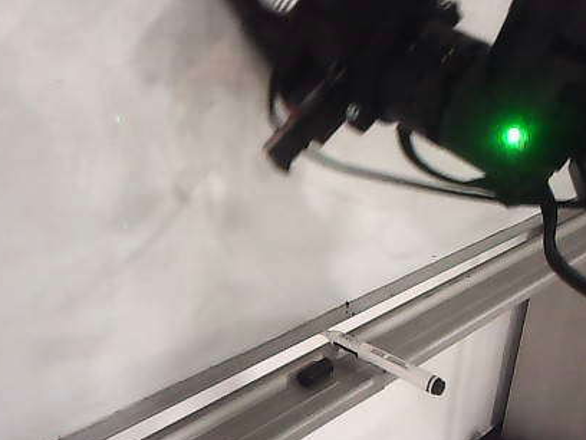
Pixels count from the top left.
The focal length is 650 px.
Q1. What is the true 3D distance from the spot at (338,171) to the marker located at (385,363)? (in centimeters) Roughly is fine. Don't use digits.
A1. seventeen centimetres

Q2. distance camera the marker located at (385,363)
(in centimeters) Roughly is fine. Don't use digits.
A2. fifty-seven centimetres

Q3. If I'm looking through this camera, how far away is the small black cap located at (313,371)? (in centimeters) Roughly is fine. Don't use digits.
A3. fifty-eight centimetres

